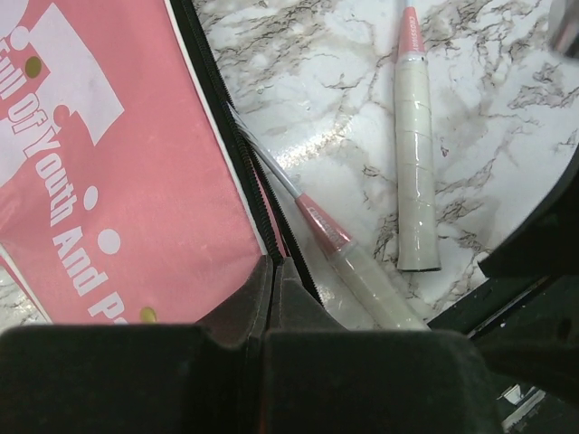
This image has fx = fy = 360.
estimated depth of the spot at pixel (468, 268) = 28.3 centimeters
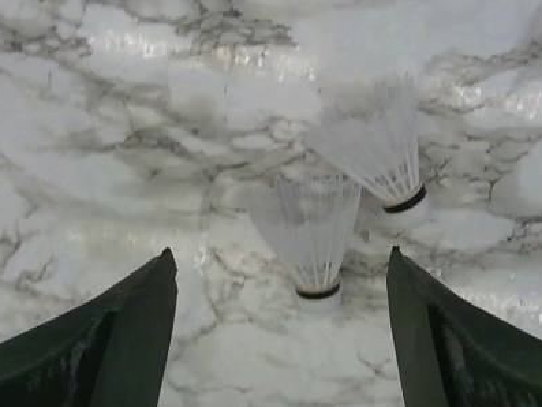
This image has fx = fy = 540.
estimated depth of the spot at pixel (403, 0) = 28.7 centimeters
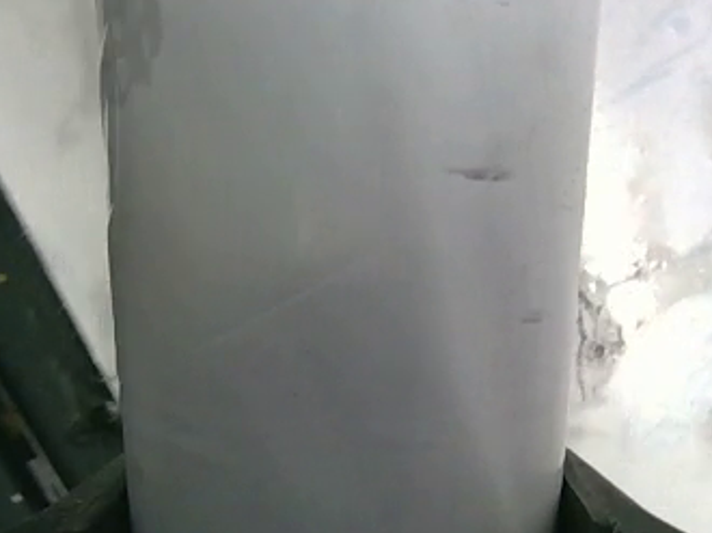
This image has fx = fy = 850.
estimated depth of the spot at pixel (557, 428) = 11.2 centimeters
